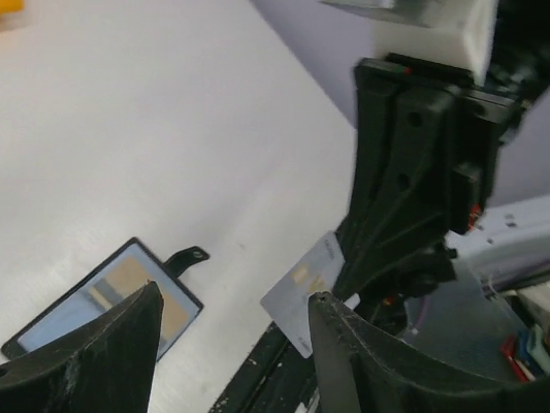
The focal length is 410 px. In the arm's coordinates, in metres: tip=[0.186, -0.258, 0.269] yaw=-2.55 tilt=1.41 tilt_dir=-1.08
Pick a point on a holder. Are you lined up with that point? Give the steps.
Holder: at (117, 286)
Spot straight below the gripper: (83, 395)
Offset right in the picture ~ 0.009 m
Offset up in the picture ~ 0.096 m
Picture right, in the arm's axes = (cos(yaw), sin(yaw)) = (cos(-2.55), sin(-2.55)) = (-0.830, -0.558)
Picture up, in the arm's axes = (-sin(yaw), cos(yaw)) = (0.558, -0.830)
Move = offset right * picture right + offset up * picture up = 0.009 * (-0.830, -0.558) + 0.096 * (0.558, -0.830) = (0.046, -0.085) m
Goal = tip + move = (0.186, -0.258) + (0.046, -0.085) = (0.232, -0.343) m
Length of the move = sqrt(0.046**2 + (-0.085)**2) = 0.097 m
Lined up (within 0.02 m)? 0.097 >= 0.02, so no
